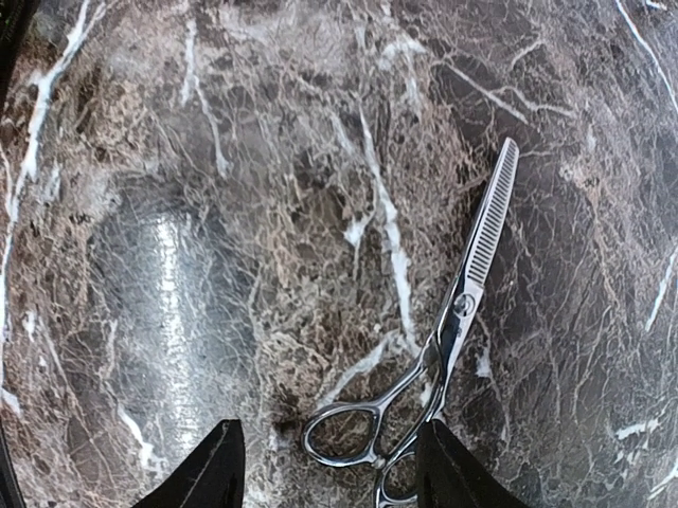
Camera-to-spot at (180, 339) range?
12.2cm

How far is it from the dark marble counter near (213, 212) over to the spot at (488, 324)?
11.2cm

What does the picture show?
A pair of silver thinning scissors lies on a dark marbled surface, with two black gripper fingers at the bottom edge.

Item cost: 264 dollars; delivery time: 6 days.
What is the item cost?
The item cost is 264 dollars.

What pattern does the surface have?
It has a marbled pattern with pale veins running through dark brown and grey.

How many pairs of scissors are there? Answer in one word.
One

